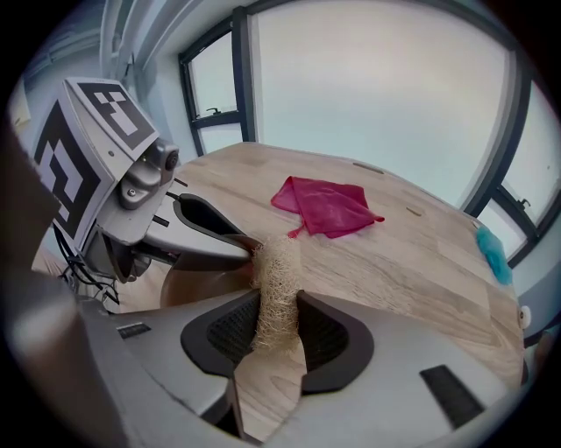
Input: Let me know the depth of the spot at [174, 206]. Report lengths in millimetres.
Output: 88 mm
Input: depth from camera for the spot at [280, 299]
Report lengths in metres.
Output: 0.092 m
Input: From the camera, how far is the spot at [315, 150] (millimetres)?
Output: 789 mm
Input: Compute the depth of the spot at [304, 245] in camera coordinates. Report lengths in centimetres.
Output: 18.5 cm
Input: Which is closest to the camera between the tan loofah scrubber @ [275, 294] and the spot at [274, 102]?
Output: the tan loofah scrubber @ [275, 294]
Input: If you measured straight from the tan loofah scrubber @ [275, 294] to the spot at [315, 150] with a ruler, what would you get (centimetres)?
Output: 90.8 cm
